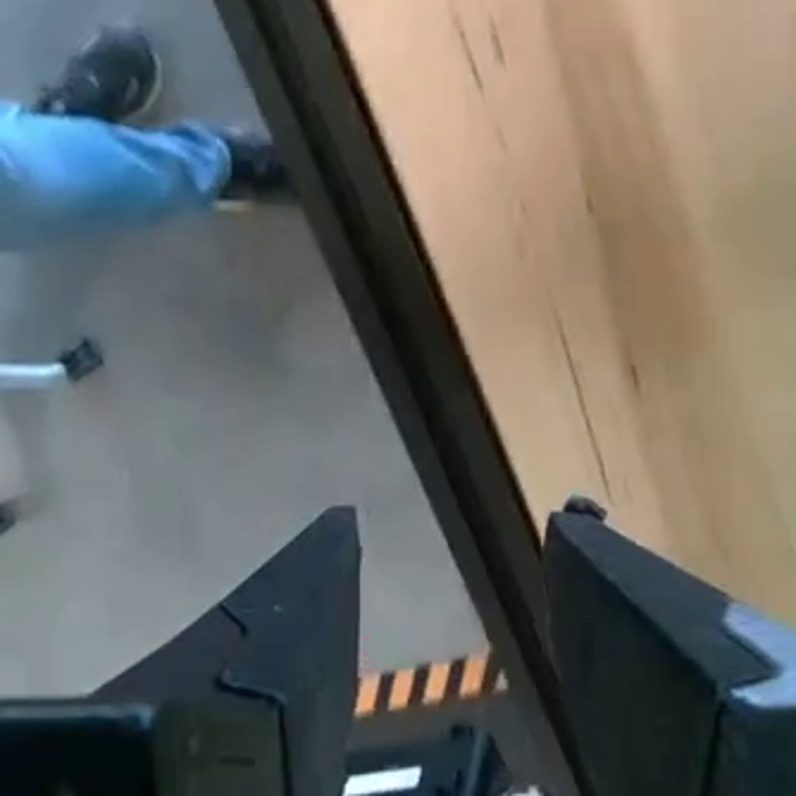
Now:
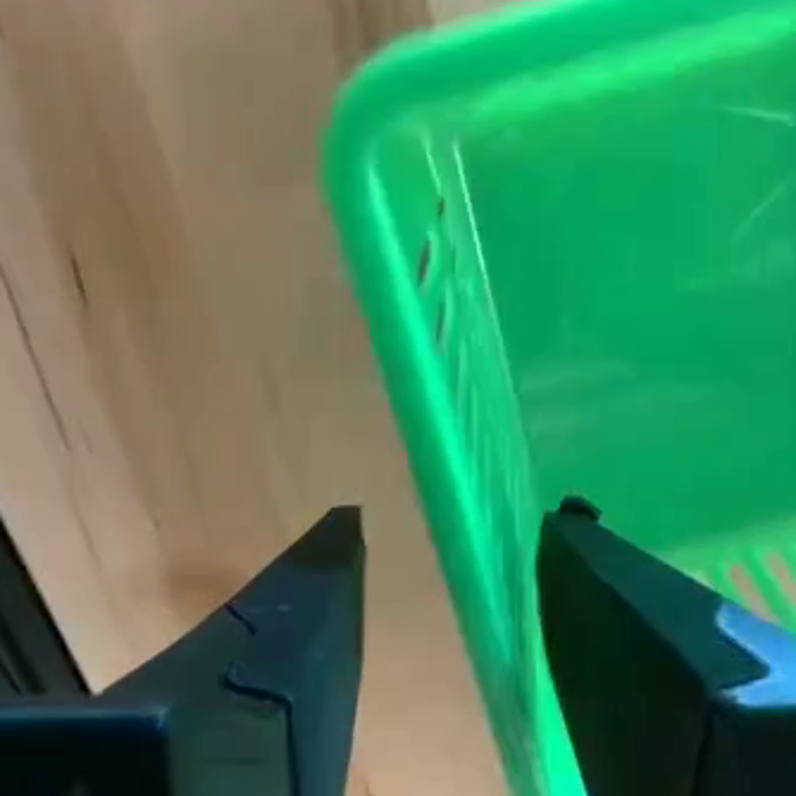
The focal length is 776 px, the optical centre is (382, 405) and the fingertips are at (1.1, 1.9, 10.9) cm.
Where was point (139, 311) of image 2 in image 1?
[682, 395]
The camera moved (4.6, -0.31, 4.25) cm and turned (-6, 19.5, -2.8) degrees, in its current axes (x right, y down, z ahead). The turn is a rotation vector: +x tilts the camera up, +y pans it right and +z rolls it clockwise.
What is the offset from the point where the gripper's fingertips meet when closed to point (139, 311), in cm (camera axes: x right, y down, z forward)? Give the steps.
In image 1: (682, 395)
Lens distortion: small
Corrected for the turn = (682, 395) rotated by (6, -19.5, 2.8) degrees = (407, 324)
Parallax in x = 407 − 139 = 268 px
Pixels from centre = 407 − 382 = 25 px
Depth = (focal length × move right − pixels from centre × move ahead) / parallax = (776 × 4.6 − 25 × 4.25) / 268 = (3569.6 − 106.25) / 268 = 3463.35 / 268 = 12.9 cm
Right of the camera = (x − centre x) × depth / focal length = (139 − 382) × 12.9 / 776 = -4.0 cm
Down from the camera = (y − centre y) × depth / focal length = (311 − 405) × 12.9 / 776 = -1.6 cm
From the fingertips = (right, down, depth) − fingertips = (-4.0, -1.6, 12.9) − (1.1, 1.9, 10.9) = (-5.1, -3.5, 2.0) cm
Would the fingertips close on that exact spot? no
